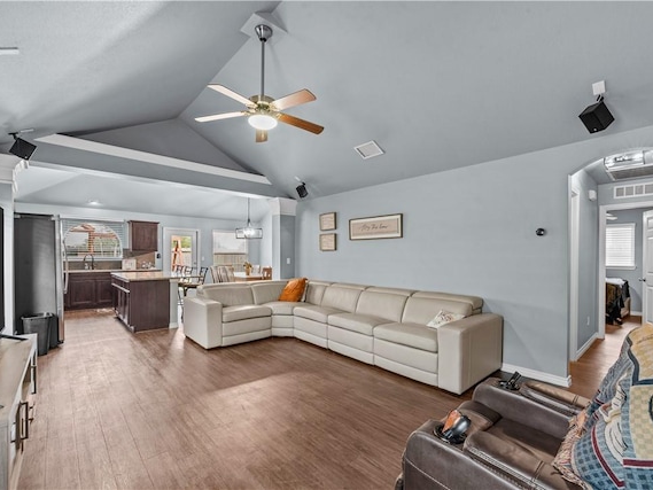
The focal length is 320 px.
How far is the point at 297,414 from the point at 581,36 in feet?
11.6

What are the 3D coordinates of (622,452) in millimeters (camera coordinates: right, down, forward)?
(831, 583, 903)

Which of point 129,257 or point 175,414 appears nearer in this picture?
point 175,414

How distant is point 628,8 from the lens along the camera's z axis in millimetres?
2039

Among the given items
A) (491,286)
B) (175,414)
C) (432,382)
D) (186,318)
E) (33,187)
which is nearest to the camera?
(175,414)

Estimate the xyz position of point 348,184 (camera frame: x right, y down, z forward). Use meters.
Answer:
(0.36, -1.01, 5.33)

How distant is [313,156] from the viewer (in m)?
4.92

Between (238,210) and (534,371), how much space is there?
8325 mm

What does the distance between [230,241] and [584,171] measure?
9106 mm

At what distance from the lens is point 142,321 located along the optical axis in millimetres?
5301

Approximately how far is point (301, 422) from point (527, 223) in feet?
10.1

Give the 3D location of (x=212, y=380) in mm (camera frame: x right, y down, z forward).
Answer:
(-1192, 1421, 3339)

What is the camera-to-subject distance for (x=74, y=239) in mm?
7700

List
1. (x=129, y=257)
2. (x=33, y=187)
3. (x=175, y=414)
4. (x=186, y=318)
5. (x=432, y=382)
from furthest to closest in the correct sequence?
(x=129, y=257) > (x=33, y=187) > (x=186, y=318) > (x=432, y=382) > (x=175, y=414)

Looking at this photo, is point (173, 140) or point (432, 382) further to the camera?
point (173, 140)

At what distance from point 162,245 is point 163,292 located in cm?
383

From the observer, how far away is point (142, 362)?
3848mm

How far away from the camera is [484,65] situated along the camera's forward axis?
2.71 meters

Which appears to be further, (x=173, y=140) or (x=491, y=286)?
(x=173, y=140)

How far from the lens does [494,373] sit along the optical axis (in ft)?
11.9

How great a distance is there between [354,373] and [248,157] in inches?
155

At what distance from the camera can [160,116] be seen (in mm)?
4639

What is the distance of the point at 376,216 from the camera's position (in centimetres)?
507
